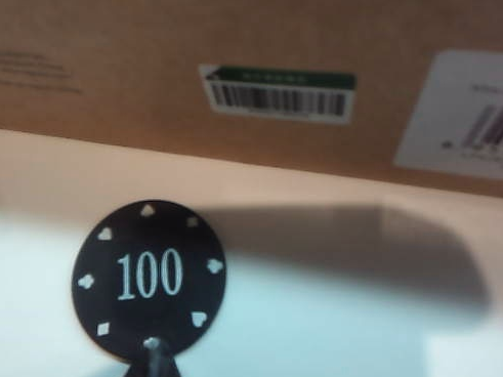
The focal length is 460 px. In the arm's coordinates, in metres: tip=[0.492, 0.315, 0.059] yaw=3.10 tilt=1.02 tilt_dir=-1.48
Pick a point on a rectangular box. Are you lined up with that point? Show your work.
Rectangular box: pixel (173, 47)
Going straight down, the gripper lands at: (172, 354)
Offset right in the picture: about 0.011 m
Offset up in the picture: about 0.048 m
Picture right, in the arm's axes = (cos(yaw), sin(yaw)) = (cos(3.10), sin(3.10)) = (-0.999, 0.042)
Picture up, in the arm's axes = (-sin(yaw), cos(yaw)) = (-0.042, -0.999)
Move = offset right * picture right + offset up * picture up = 0.011 * (-0.999, 0.042) + 0.048 * (-0.042, -0.999) = (-0.013, -0.047) m
Target = tip + move = (0.492, 0.315) + (-0.013, -0.047) = (0.479, 0.268) m
Length of the move = sqrt((-0.013)^2 + (-0.047)^2) = 0.049 m
Lined up (within 0.02 m)? 0.049 >= 0.02, so no
